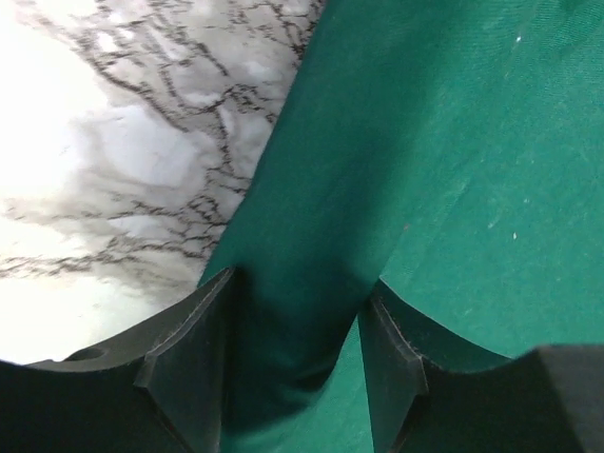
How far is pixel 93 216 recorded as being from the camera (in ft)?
0.46

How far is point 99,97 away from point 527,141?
192 millimetres

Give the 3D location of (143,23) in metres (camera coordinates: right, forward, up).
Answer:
(-0.045, 0.118, 0.058)

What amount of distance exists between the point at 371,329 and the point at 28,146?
4.38 inches

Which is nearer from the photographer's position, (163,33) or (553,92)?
(163,33)

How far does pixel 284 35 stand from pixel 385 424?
0.12 metres

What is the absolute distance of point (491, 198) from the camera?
212mm

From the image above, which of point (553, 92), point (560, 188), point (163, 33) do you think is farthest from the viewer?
point (560, 188)

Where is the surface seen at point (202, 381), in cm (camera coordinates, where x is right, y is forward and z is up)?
(-2.4, 10.2, -3.8)

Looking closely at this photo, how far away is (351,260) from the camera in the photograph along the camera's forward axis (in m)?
0.13

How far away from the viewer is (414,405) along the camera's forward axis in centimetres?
6.2

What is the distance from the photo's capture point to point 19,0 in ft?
0.34

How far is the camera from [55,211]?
0.443 ft

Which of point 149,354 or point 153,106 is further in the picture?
point 153,106

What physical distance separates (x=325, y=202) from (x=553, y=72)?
14.2 cm

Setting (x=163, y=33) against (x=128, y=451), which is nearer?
(x=128, y=451)

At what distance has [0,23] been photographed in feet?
0.34

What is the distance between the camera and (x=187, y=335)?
0.293 ft

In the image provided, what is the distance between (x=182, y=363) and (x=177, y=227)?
79 mm

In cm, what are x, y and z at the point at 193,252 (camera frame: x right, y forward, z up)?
(-4.3, 16.6, -1.0)

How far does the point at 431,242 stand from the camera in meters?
0.21

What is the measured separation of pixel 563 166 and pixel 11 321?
0.883 feet

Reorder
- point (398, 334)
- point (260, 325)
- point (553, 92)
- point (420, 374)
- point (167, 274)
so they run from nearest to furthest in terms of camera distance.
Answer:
point (420, 374), point (398, 334), point (260, 325), point (167, 274), point (553, 92)
